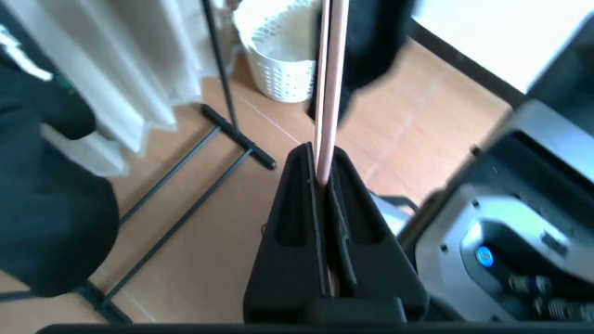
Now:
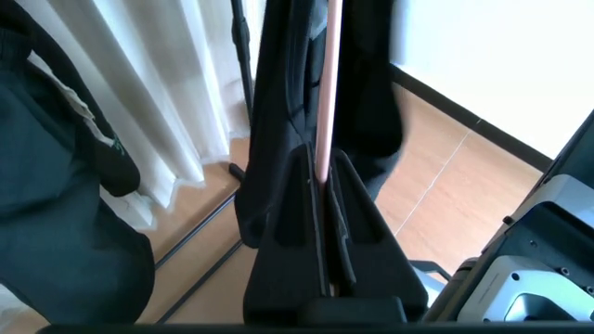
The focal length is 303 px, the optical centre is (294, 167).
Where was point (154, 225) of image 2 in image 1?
[126, 171]
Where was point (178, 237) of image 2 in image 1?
[152, 181]
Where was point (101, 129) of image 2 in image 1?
[36, 61]
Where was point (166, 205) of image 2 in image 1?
[137, 149]
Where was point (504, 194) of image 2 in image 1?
[478, 131]
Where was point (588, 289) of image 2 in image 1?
[541, 211]
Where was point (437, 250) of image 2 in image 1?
[411, 186]
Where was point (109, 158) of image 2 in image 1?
[49, 95]
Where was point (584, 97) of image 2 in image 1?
[566, 28]
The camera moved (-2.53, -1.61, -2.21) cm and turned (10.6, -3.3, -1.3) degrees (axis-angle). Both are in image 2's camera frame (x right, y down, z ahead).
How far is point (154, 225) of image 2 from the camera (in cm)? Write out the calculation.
Match in image 1: (126, 171)
Lens distortion: small
Without the rotation = (126, 171) rotated by (-10.6, 3.3, 1.3) degrees = (145, 223)
Disparity in x = 145 - 154 = -9 px, too small to triangulate
Estimated depth ~ 119.2 cm
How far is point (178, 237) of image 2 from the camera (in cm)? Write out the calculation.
Match in image 1: (152, 181)
Lens distortion: small
Without the rotation = (152, 181) rotated by (-10.6, 3.3, 1.3) degrees = (169, 234)
Disparity in x = 169 - 178 = -9 px, too small to triangulate
Estimated depth ~ 117.1 cm
